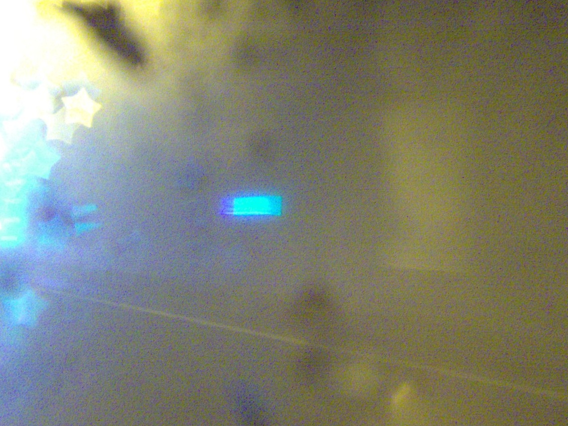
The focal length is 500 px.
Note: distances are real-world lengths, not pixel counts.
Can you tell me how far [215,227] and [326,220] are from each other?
6.94 feet

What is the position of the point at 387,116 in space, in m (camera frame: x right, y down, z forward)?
(1.34, -1.22, 6.62)

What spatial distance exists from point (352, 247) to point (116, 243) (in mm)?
5360

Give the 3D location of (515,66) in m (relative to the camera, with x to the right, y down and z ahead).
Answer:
(2.54, -1.58, 5.76)

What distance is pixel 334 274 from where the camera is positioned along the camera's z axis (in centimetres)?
703

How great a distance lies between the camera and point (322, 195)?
24.0 feet

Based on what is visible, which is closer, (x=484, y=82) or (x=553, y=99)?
(x=553, y=99)

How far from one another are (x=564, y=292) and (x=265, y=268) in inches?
152

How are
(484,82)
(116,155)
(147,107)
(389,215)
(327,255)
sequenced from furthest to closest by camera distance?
(116,155), (147,107), (327,255), (389,215), (484,82)

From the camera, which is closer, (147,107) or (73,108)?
(147,107)

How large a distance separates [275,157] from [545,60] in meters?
3.69

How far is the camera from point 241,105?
803cm

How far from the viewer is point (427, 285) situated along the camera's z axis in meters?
6.29

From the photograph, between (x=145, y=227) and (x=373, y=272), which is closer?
(x=373, y=272)

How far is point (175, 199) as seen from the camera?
909 centimetres

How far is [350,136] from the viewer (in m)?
6.97

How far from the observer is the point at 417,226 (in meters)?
6.46

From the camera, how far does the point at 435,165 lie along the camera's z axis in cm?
639

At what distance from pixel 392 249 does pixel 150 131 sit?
17.2ft

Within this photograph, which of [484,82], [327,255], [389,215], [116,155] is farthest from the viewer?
[116,155]

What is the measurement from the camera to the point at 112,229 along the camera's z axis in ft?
33.4

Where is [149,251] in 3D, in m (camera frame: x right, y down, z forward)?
(-2.60, 0.72, 9.36)

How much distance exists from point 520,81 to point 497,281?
2.15 meters
